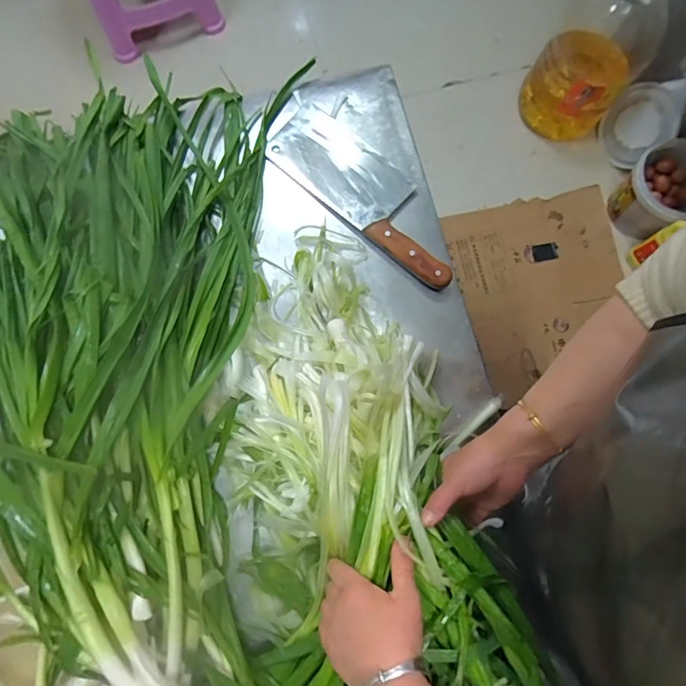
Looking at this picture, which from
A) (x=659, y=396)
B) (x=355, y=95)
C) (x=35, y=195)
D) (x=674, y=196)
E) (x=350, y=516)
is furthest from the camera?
(x=674, y=196)

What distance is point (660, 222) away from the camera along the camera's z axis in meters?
1.29

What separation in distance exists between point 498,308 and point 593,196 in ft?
1.62

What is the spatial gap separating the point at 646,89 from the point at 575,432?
1438 mm

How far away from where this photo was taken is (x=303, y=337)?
544 millimetres

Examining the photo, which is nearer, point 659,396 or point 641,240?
point 659,396

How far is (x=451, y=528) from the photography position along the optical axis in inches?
18.12

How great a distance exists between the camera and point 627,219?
1.42 meters

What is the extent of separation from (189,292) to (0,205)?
0.24m

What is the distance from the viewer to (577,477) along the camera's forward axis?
1.159ft

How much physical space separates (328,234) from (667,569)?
489 mm

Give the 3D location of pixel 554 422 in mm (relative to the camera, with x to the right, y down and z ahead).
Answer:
(192, 72, 419)

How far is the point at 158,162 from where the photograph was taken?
574mm

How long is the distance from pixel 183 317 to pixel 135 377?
8.8 centimetres

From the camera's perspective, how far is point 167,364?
19.84 inches

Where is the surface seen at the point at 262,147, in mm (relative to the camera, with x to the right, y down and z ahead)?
(-105, -254, 602)

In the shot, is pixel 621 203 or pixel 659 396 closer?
pixel 659 396

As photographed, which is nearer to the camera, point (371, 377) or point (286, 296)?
point (371, 377)

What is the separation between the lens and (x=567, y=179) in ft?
4.86

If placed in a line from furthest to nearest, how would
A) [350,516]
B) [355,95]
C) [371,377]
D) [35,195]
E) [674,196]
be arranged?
1. [674,196]
2. [355,95]
3. [35,195]
4. [371,377]
5. [350,516]

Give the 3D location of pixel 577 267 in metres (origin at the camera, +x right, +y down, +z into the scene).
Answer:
(0.732, -0.236, 1.443)

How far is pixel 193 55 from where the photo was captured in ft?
5.41

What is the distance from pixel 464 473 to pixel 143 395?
0.34m
